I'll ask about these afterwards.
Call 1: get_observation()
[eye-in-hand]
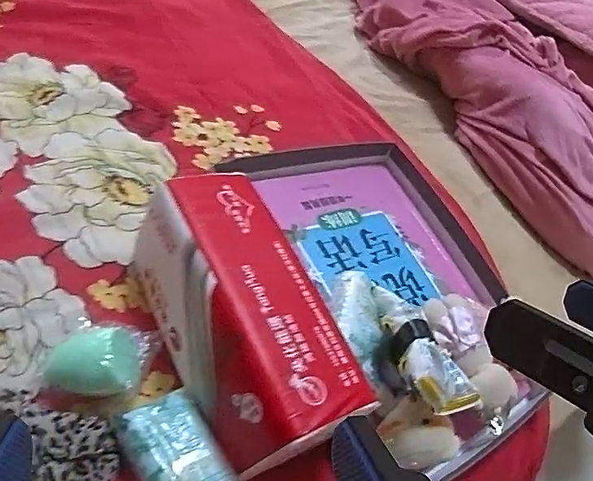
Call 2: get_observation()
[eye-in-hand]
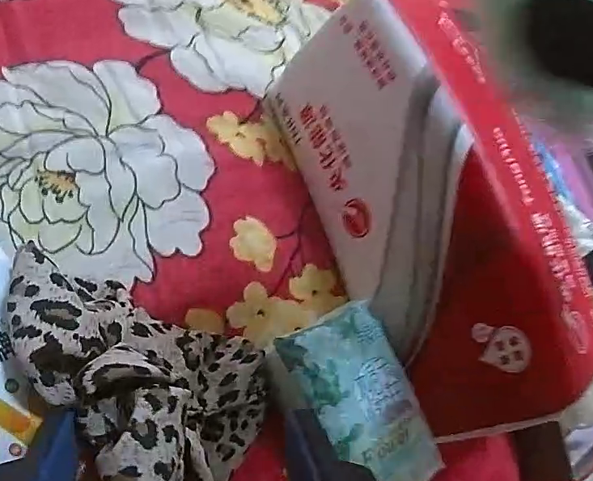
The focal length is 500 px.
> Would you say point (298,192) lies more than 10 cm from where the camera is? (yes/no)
yes
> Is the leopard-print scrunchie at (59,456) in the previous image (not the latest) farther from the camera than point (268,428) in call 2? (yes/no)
yes
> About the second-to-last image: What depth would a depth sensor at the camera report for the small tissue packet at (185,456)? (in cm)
25
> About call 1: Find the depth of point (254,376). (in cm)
25
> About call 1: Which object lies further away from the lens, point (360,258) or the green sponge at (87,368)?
point (360,258)
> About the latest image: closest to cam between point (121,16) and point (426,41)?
point (426,41)
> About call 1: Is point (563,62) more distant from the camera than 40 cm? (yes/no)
yes
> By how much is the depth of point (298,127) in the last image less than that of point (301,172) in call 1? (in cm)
25
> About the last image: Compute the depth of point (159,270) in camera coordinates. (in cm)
18
